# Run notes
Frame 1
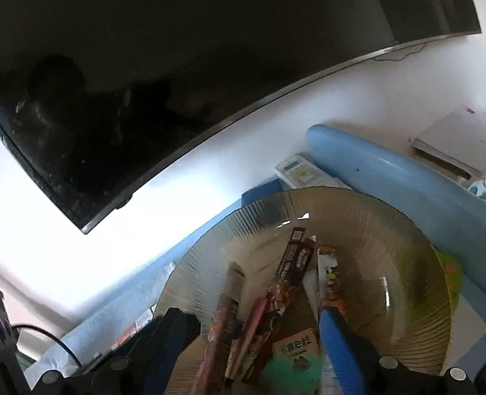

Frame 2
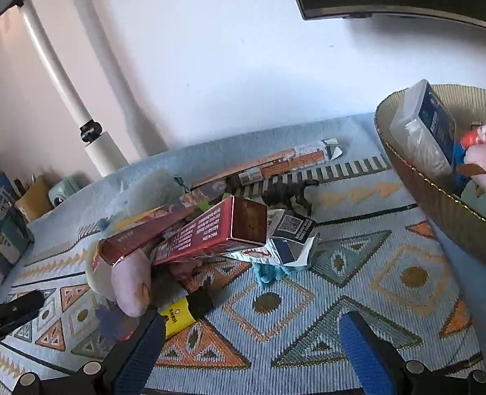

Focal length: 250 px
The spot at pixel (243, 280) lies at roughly 7 inches from the camera.
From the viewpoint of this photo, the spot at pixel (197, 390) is 5 inches away.
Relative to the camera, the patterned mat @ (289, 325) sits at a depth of 5 inches.
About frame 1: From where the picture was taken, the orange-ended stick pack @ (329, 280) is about 9 inches away.
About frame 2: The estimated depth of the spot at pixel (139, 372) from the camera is 3 inches.
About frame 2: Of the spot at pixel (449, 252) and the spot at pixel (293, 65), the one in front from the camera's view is the spot at pixel (449, 252).
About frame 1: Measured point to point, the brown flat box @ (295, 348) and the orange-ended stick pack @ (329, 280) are 3 inches apart.
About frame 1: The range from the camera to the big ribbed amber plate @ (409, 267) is 7 inches.
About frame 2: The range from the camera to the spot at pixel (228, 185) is 11 inches.
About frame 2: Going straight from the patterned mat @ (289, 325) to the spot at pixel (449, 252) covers 5 inches.
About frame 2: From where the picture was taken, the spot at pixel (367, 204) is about 8 inches away.
